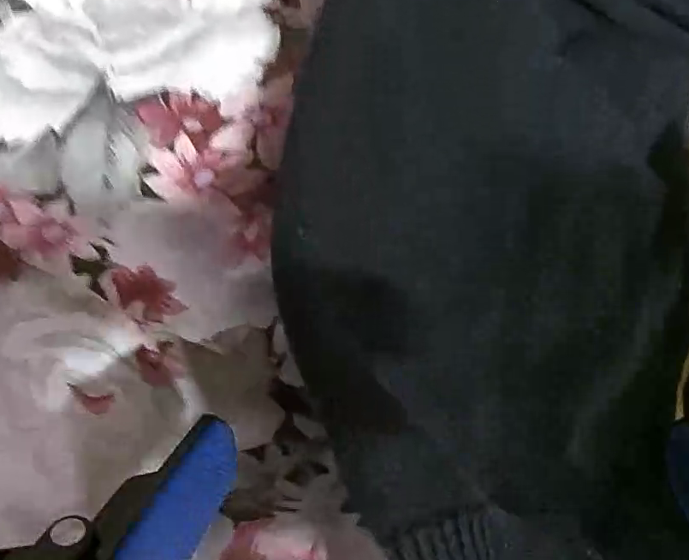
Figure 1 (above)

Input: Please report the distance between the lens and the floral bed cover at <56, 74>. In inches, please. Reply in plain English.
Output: Looking through the camera, the floral bed cover at <56, 74> is about 5.1 inches away.
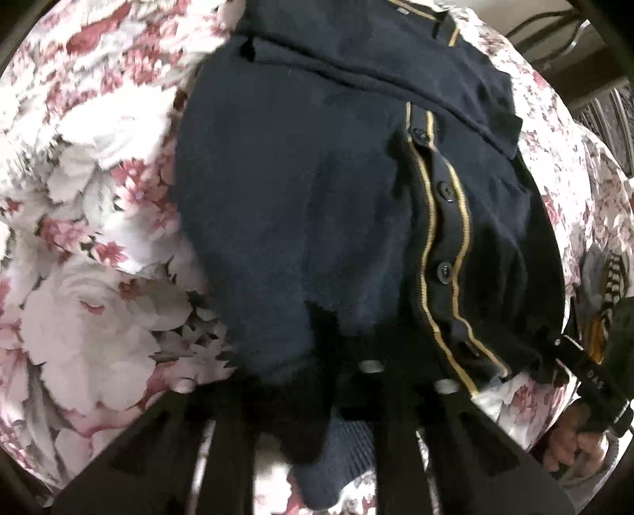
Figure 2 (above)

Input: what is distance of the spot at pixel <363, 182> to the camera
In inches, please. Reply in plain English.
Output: The camera is separated from the spot at pixel <363, 182> by 5.5 inches.
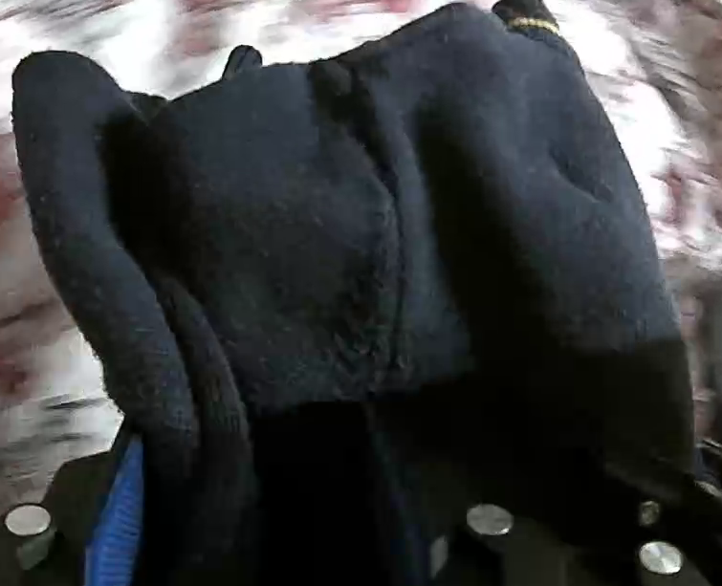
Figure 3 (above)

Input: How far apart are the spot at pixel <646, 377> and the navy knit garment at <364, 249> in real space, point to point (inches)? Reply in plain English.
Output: Straight-line distance, the spot at pixel <646, 377> to the navy knit garment at <364, 249>: 2.4 inches.
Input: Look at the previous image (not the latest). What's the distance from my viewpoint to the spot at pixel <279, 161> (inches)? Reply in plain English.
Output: The z-distance from the camera to the spot at pixel <279, 161> is 4.7 inches.
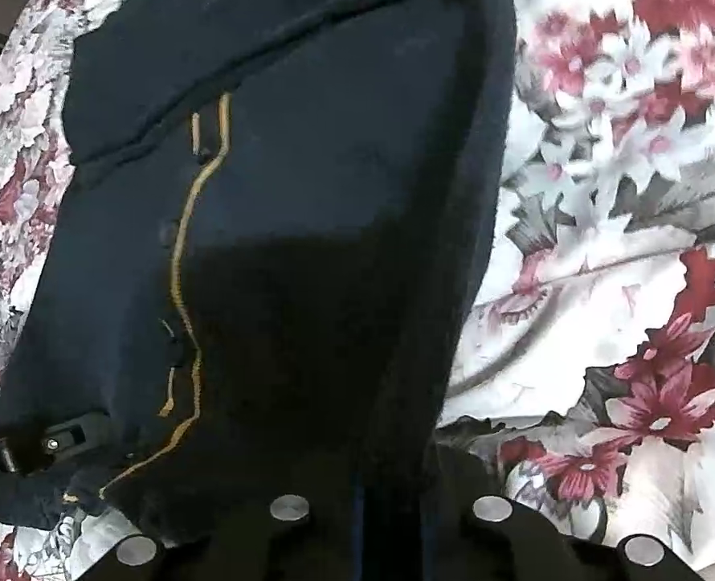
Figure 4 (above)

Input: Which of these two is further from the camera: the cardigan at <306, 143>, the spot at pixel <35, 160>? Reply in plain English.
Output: From the camera's viewpoint, the farther of the cardigan at <306, 143> and the spot at pixel <35, 160> is the spot at pixel <35, 160>.
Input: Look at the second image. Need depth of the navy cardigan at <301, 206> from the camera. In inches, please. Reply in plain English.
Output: The navy cardigan at <301, 206> lies at roughly 4.8 inches from the camera.
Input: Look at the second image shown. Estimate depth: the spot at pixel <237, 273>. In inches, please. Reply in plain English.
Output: The spot at pixel <237, 273> has a depth from the camera of 4.0 inches.
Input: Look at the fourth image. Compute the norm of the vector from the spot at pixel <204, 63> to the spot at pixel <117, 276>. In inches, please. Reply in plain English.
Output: As the crow flies, the spot at pixel <204, 63> to the spot at pixel <117, 276> is 5.1 inches.
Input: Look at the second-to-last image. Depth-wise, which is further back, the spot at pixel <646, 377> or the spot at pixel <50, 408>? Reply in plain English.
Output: Looking at the spot at pixel <646, 377> and the spot at pixel <50, 408>, the one further back is the spot at pixel <50, 408>.
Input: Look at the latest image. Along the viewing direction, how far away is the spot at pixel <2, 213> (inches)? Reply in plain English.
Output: The spot at pixel <2, 213> appears at a camera distance of 16.7 inches.
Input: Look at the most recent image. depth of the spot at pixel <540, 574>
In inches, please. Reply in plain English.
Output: From the look of it, the spot at pixel <540, 574> is 2.4 inches from the camera.
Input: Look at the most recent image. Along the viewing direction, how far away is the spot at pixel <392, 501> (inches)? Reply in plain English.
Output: The spot at pixel <392, 501> lies at roughly 3.6 inches from the camera.
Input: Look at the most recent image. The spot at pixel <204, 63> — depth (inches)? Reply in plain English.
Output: The distance between the lens and the spot at pixel <204, 63> is 9.8 inches.
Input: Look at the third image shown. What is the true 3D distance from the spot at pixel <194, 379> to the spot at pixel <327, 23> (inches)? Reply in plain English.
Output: distance from the spot at pixel <194, 379> to the spot at pixel <327, 23> is roughly 12.3 inches
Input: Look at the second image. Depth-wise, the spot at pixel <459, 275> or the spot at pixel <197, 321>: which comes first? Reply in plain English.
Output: Of the spot at pixel <197, 321> and the spot at pixel <459, 275>, the one nearer the lens is the spot at pixel <197, 321>.
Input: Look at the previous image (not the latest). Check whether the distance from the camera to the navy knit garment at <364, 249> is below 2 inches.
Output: No.
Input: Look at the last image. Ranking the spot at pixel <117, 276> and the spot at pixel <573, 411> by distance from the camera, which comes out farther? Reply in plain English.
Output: Depth comparison of the spot at pixel <117, 276> and the spot at pixel <573, 411>: the farther is the spot at pixel <117, 276>.
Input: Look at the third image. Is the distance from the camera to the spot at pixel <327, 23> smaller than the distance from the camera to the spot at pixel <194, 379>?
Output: No.
